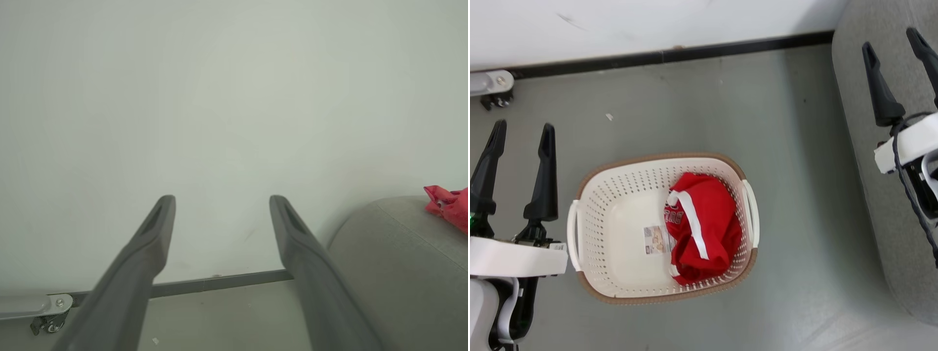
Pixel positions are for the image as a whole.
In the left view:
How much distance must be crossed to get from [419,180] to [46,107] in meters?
0.906

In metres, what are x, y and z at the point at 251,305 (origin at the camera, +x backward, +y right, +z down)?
(-0.664, 0.048, 0.358)

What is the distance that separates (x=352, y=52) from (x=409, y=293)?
1.579 feet

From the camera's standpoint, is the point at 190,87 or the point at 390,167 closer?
the point at 190,87

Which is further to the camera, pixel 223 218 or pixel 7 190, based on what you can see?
pixel 223 218

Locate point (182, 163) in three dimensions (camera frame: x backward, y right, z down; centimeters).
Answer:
(-47.3, -10.2, -2.3)

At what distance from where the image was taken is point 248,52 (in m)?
0.407

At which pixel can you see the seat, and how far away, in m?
(403, 273), 0.481 m

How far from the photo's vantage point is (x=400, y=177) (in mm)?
669

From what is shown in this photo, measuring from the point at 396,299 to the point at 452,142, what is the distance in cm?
47.5

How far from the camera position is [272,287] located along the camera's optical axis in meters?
0.730

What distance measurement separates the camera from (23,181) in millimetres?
400

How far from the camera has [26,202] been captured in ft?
1.364

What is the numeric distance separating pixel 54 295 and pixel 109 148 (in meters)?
0.364

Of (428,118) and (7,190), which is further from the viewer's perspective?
(428,118)

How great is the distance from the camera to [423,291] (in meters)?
0.443

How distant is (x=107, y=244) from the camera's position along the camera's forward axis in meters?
0.511

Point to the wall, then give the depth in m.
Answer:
[228, 97], 0.435 m

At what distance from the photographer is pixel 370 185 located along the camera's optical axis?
0.653 meters
